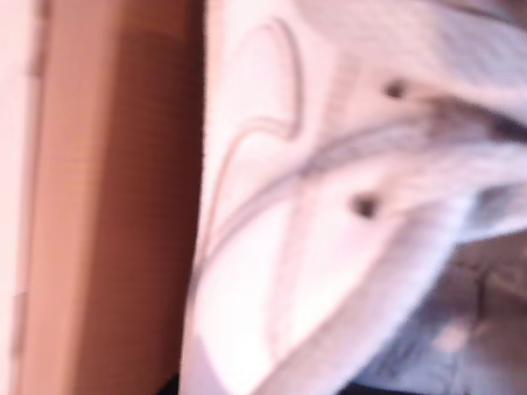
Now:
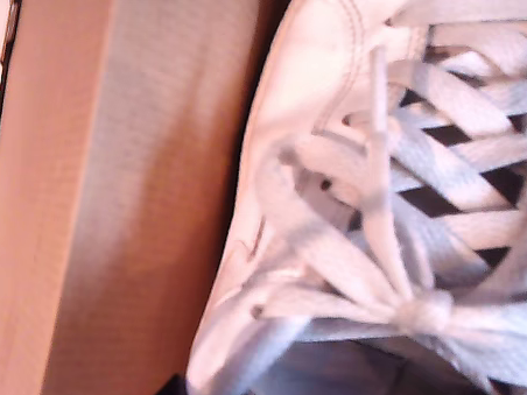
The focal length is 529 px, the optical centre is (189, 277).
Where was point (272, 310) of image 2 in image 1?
moved
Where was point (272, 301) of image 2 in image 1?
moved
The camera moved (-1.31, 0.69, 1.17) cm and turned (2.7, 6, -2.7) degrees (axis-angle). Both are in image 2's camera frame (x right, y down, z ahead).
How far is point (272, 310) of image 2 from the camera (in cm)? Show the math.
In image 1: it moved, so can't triangulate
Depth by eye ≈ 10.6 cm
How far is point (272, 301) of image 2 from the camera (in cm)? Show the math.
In image 1: it moved, so can't triangulate
Depth by eye ≈ 10.7 cm
